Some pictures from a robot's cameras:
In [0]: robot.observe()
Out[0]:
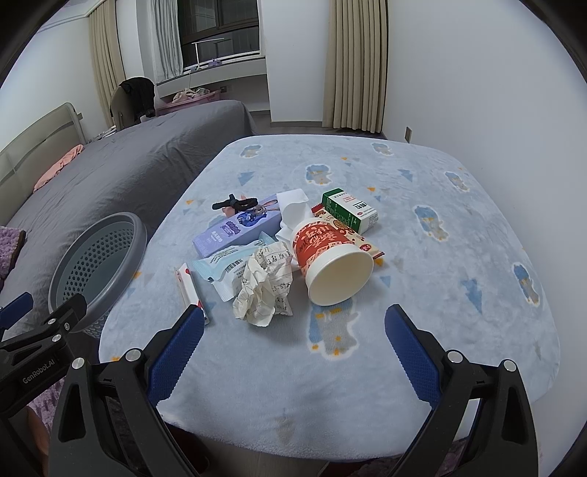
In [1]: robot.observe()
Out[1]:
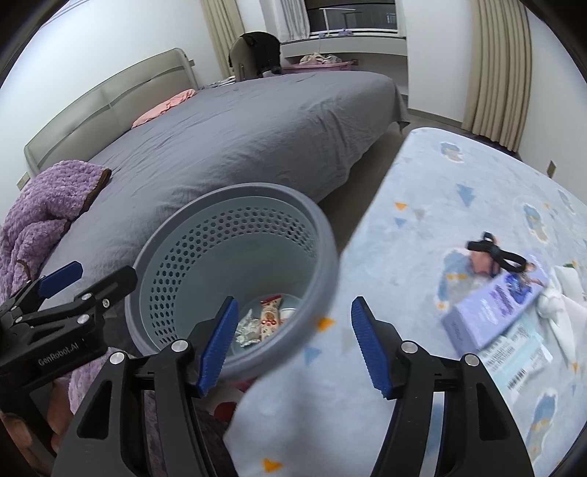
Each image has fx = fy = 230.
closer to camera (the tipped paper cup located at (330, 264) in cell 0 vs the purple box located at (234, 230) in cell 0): the tipped paper cup
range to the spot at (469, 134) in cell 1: 1.22 meters
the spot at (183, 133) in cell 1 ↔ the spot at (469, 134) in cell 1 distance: 1.95 meters
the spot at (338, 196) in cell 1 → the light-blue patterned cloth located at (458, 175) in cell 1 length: 0.72 meters
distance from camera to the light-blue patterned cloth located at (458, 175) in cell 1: 0.28 meters
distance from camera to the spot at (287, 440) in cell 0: 0.14 meters
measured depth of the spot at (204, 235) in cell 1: 0.35 meters
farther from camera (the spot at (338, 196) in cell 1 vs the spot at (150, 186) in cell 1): the spot at (338, 196) in cell 1
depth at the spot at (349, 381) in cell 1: 0.15 meters
